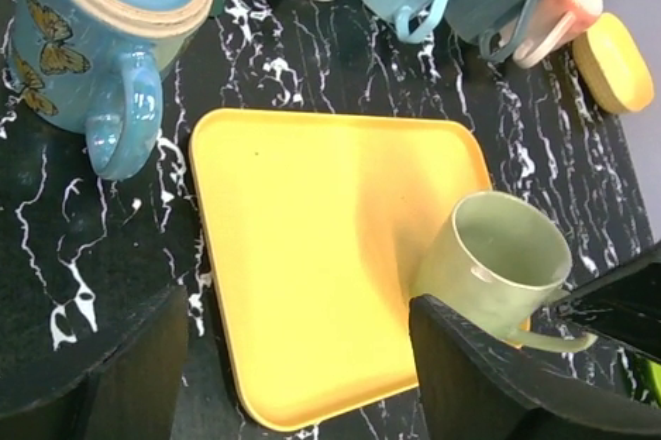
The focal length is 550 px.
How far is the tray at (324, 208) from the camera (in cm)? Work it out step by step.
Real span ≈ 22.3 cm
Edges: (329, 114), (384, 396)
Span in pixels = sqrt((384 - 329)^2 + (396 - 114)^2) = 287 px
Distance = focal length * real span / span in pixels = 550 * 22.3 / 287 = 42.7 cm
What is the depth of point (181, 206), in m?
0.360
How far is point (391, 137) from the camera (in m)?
0.490
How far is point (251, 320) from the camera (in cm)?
36.2
